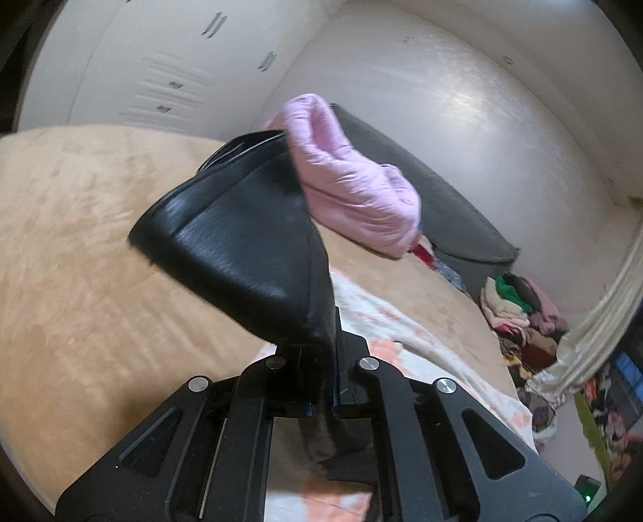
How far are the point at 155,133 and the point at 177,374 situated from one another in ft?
2.925

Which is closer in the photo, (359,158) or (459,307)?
(359,158)

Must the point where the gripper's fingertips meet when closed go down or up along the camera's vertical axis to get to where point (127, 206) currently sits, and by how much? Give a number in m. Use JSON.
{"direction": "up", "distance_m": 0.128}

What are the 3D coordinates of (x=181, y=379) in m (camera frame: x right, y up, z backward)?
(-0.151, -0.133, -0.212)

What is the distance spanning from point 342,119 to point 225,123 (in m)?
1.138

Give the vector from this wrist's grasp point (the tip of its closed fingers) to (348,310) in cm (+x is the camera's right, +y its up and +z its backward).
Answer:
(5.3, -7.5, -36.2)

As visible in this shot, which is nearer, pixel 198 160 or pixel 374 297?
pixel 374 297

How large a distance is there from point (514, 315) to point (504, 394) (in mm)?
1003

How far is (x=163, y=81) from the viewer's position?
1173mm

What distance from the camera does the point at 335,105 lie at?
1979 millimetres

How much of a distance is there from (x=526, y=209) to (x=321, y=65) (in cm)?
252.9

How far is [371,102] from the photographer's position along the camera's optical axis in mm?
2008

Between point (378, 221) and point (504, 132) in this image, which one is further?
point (504, 132)

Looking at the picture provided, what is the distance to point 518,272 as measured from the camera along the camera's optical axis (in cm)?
186.5

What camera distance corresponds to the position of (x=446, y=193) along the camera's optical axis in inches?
74.67

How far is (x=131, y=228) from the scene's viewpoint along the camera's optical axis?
1.062ft

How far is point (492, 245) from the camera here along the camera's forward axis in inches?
70.73

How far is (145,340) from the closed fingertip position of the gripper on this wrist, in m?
0.225

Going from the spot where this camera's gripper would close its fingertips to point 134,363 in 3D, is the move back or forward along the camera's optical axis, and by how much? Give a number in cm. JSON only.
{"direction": "forward", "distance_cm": 5.4}

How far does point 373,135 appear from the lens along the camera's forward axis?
6.434 ft

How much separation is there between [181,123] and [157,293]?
2028mm

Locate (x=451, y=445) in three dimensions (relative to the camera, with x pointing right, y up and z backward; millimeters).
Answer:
(35, -51, -45)

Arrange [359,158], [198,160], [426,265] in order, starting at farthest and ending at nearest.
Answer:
[426,265], [359,158], [198,160]

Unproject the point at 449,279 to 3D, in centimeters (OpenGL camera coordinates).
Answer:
(98.1, -18.4, -173.4)

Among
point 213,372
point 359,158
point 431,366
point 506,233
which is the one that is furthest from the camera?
point 506,233

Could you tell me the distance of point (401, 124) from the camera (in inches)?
77.96

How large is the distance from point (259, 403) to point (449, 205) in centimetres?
218.3
